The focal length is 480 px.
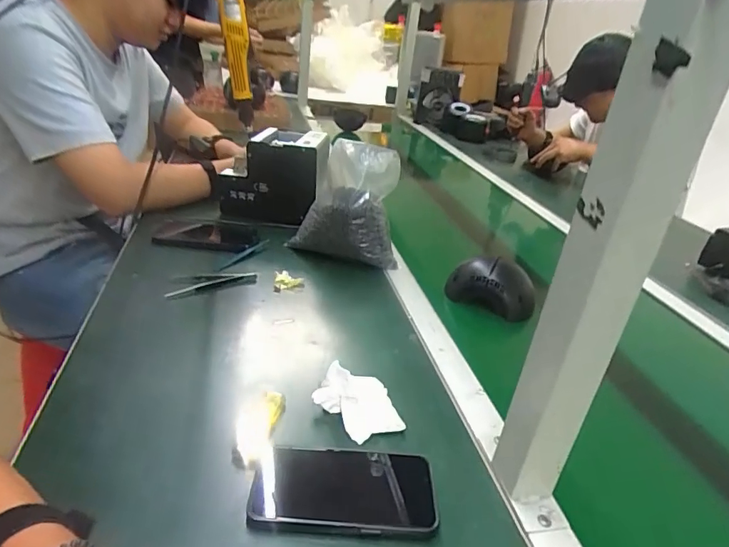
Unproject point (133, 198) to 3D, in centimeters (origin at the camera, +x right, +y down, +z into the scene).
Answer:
(-41.3, -13.4, 85.6)

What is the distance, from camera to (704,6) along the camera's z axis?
0.236 m

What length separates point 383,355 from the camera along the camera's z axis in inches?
22.01

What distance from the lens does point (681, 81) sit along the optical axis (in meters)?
0.246

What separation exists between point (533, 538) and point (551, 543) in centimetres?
1.4

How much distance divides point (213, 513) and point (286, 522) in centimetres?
5.6

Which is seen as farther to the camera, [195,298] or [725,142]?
[725,142]

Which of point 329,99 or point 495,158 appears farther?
point 329,99

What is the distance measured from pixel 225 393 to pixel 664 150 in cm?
42.5

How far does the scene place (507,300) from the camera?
0.674 meters

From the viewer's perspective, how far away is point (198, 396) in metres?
0.488

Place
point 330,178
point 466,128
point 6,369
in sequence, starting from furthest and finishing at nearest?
point 466,128 > point 6,369 > point 330,178

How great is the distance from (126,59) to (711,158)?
1587 mm

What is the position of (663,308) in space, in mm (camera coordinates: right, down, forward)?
(448, 53, 717)

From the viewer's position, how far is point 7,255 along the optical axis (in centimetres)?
95.4

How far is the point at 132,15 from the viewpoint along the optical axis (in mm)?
956

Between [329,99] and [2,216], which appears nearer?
[2,216]

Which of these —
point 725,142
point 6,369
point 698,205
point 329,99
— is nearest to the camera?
point 6,369

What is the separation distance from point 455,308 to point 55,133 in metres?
0.716

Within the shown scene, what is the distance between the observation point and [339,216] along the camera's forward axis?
725mm

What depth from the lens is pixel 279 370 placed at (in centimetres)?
52.6

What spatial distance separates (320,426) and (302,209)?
46.4 cm

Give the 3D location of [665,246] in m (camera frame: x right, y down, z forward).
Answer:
(0.858, -0.076, 1.364)
